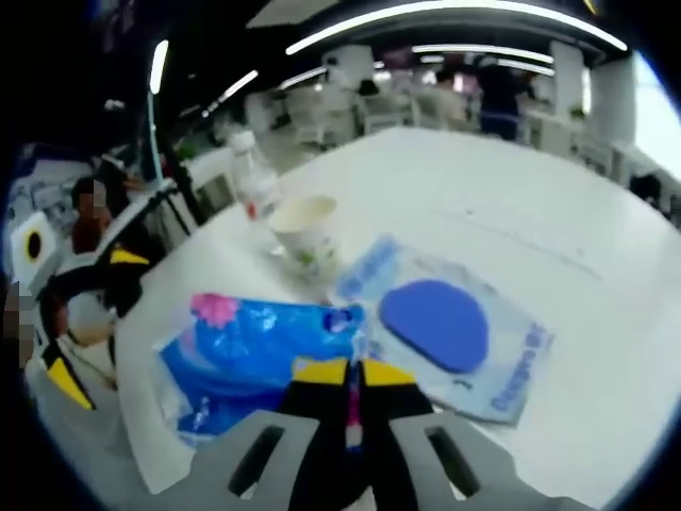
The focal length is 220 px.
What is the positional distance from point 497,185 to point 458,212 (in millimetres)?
149

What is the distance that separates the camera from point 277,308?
0.442 feet

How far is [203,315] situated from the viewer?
0.120 meters

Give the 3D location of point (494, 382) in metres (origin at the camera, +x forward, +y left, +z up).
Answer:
(0.131, -0.113, -0.096)

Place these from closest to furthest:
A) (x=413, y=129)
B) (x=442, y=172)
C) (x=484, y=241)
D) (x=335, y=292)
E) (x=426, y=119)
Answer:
1. (x=335, y=292)
2. (x=484, y=241)
3. (x=442, y=172)
4. (x=413, y=129)
5. (x=426, y=119)

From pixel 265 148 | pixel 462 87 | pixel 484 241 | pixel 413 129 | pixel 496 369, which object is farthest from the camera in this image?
pixel 265 148

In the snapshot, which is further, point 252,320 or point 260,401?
point 252,320

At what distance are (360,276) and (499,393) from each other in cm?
17.3

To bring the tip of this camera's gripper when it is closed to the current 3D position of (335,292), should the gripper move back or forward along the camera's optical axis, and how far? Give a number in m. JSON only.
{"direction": "forward", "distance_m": 0.095}

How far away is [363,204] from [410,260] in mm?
175

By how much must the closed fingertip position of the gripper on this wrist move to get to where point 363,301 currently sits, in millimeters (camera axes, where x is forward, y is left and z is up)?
(90, -2, 14)

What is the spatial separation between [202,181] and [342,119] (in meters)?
2.077

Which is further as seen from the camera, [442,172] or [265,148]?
[265,148]

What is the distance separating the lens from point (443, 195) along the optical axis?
0.360m

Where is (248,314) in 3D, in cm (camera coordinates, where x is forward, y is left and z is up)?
(12.9, 6.3, -3.4)

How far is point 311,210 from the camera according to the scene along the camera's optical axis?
0.833 ft

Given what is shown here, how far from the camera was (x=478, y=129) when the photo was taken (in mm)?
1755

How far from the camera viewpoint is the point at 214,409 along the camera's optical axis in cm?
9.6

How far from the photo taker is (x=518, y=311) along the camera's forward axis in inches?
6.43

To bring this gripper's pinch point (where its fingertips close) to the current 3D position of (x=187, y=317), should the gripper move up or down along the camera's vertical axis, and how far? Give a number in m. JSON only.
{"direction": "down", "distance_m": 0.029}

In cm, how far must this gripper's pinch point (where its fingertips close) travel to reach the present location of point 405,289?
10.0

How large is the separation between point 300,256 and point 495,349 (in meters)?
0.206

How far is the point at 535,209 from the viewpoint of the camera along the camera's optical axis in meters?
0.288

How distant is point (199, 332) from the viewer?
0.112 m

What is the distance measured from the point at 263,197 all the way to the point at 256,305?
6.77 inches

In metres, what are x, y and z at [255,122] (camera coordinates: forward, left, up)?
(3.857, 1.980, 2.885)

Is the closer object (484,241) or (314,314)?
(314,314)
